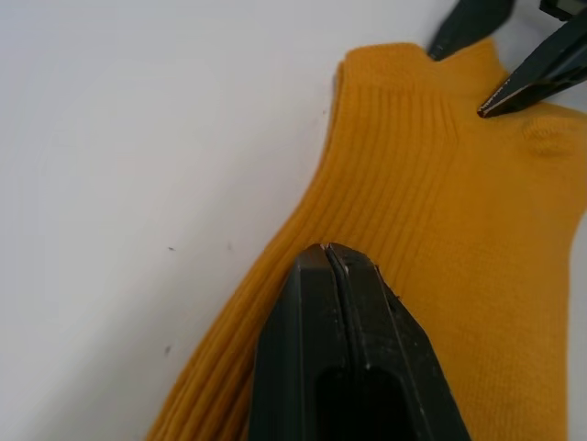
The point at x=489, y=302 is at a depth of 102 millimetres.
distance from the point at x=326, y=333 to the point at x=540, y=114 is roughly 144 millimetres
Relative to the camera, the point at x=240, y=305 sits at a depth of 84 millimetres.
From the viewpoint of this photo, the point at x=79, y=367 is 87 millimetres away.
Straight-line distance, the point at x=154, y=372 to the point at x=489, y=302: 91 millimetres.
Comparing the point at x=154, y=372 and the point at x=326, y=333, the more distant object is the point at x=154, y=372.
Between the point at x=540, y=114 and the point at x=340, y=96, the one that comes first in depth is the point at x=340, y=96.
